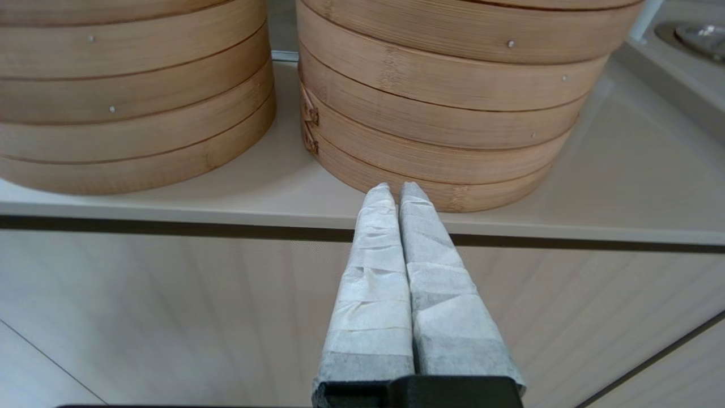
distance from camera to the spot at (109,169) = 0.294 m
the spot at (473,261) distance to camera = 0.357 m
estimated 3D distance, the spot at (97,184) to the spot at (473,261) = 0.343 m
